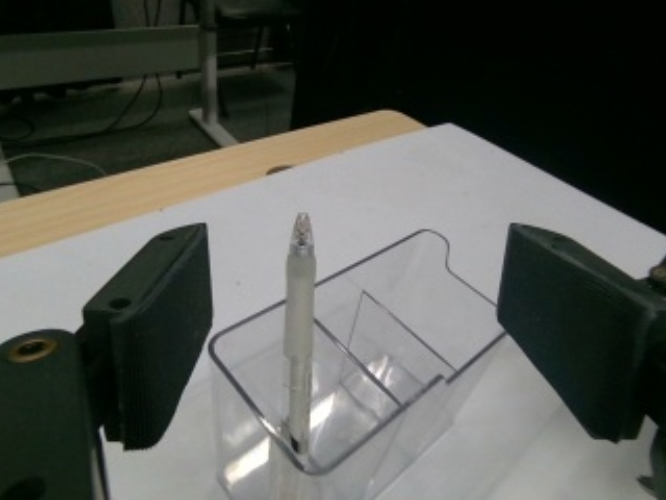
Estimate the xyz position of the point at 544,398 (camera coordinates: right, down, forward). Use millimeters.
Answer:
(134, 95, 288)

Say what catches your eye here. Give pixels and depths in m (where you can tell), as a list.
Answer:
- box (406,344): 0.220 m
- pen (298,313)

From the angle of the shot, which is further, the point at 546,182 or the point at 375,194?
the point at 546,182

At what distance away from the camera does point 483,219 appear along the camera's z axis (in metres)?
0.43

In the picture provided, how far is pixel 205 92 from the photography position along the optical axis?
1.68m

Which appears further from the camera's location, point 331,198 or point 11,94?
point 11,94

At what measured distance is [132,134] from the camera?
65.86 inches

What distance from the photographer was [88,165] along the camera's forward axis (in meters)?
1.48

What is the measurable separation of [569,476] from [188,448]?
20.8 cm

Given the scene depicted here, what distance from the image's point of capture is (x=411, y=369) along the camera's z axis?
22.9cm

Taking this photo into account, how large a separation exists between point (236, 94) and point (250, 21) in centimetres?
44.5

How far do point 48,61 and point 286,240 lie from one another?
4.658 feet

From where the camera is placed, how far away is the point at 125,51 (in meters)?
1.47

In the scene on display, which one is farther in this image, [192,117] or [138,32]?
[192,117]

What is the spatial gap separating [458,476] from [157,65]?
1668 mm

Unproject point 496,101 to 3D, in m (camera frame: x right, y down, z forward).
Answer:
(0.314, -0.286, 0.871)

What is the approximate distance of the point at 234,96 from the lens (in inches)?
80.79

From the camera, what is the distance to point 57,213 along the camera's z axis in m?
0.38
